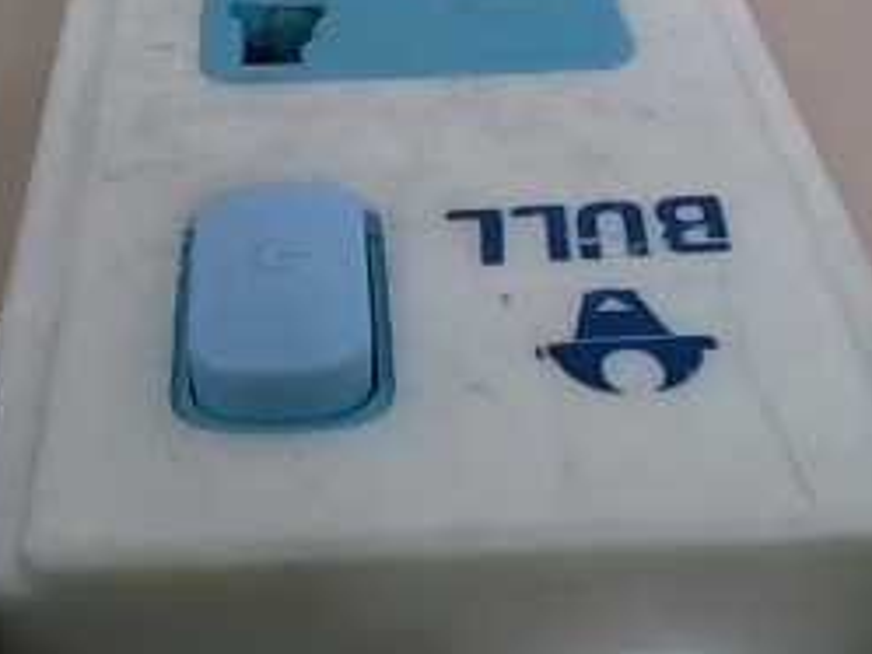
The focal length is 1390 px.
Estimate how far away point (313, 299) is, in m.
0.08
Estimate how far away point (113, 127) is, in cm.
9.4
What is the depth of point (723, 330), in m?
0.08
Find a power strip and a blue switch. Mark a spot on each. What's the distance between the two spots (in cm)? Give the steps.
Power strip: at (467, 431), depth ≈ 7.4 cm
Blue switch: at (281, 340), depth ≈ 7.4 cm
Offset across the image ≈ 1.1 cm
Depth offset = 7.4 - 7.4 = 0.0 cm
Total distance = √(offset across the image² + depth offset²) = √(1.1² + 0.0²) = 1.1 cm
